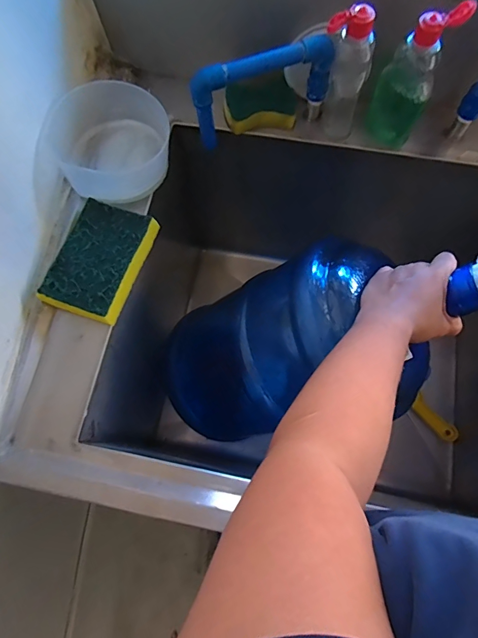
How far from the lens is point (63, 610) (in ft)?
2.201

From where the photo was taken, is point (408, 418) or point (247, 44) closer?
point (247, 44)

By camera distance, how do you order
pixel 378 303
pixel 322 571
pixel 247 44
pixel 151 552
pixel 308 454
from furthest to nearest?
pixel 151 552, pixel 247 44, pixel 378 303, pixel 308 454, pixel 322 571

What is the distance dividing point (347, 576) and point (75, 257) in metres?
0.437

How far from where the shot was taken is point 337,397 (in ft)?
0.903

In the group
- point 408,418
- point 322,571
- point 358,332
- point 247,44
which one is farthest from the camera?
point 408,418

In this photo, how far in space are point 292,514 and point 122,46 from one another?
65.1cm

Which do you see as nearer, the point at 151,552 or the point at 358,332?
the point at 358,332

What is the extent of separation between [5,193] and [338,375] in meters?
0.389

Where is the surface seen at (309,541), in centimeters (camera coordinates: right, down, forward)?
(3.2, 10.1, 17.8)

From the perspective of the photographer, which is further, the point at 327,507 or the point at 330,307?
the point at 330,307

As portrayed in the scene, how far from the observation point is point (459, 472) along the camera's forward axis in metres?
0.772

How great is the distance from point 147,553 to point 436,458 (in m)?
0.754

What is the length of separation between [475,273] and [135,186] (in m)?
0.429

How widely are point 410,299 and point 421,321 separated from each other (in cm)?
2.5

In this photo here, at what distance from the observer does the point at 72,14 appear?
51.1cm

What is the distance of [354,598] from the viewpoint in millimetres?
158

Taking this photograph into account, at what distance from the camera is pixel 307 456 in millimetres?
230

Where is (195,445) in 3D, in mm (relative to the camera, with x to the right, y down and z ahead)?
(-86, 247, 765)

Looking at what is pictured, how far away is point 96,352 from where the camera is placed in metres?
0.469

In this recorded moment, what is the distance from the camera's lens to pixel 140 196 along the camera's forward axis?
53.4cm

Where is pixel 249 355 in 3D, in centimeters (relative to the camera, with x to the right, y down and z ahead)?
(1.5, 5.0, 52.6)

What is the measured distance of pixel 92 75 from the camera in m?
0.576
